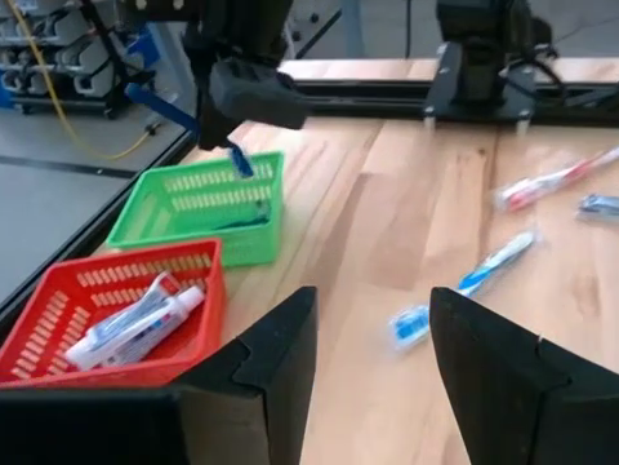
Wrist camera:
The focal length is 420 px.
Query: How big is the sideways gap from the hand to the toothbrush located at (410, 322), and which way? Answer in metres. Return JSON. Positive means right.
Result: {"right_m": 0.042}
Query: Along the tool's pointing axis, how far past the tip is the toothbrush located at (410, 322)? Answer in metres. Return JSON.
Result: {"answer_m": 0.170}
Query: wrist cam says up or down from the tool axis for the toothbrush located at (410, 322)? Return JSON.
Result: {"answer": "down"}
